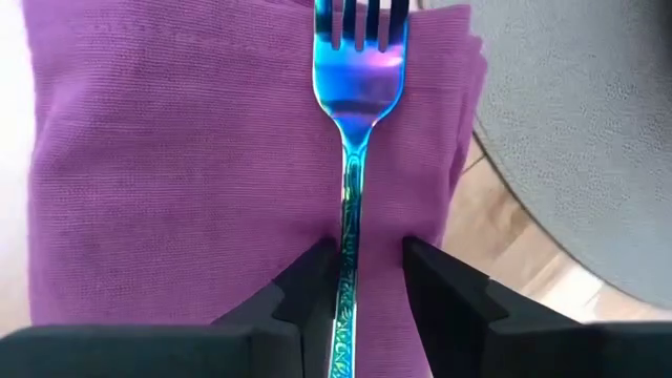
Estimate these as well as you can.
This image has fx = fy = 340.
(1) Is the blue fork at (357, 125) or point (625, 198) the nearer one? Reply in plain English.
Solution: The blue fork at (357, 125) sits closer.
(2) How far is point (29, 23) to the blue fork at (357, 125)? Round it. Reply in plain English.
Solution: Best guess: 9 centimetres.
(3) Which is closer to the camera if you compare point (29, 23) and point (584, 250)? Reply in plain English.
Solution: Point (29, 23).
